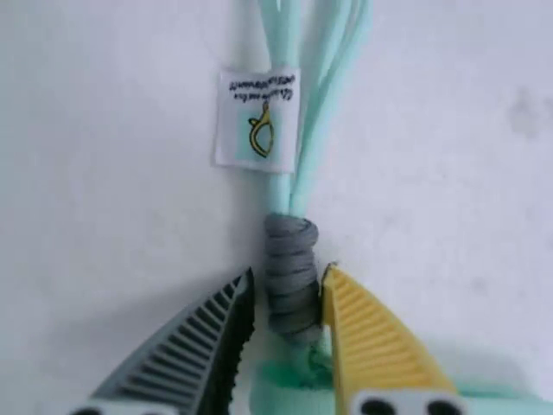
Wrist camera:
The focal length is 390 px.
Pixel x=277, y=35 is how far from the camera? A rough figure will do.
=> about 13 cm
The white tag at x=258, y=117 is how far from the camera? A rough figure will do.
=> about 13 cm
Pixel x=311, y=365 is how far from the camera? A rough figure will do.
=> about 12 cm
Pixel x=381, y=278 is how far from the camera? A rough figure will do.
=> about 15 cm
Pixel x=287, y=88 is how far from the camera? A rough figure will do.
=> about 13 cm
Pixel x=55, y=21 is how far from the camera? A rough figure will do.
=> about 12 cm
